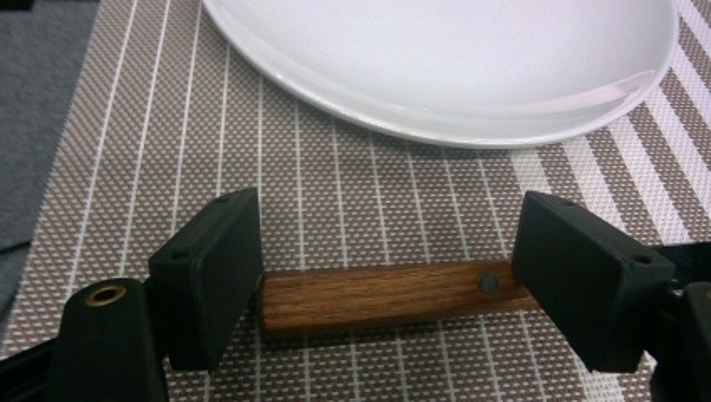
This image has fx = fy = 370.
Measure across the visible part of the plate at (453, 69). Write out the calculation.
Actual size ≈ 14.1 cm
Opposite edges: (265, 74), (663, 74)
Size in pixels = 663 - 265 = 398 px
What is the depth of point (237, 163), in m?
0.12
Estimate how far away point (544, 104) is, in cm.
13.2
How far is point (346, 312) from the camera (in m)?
0.10
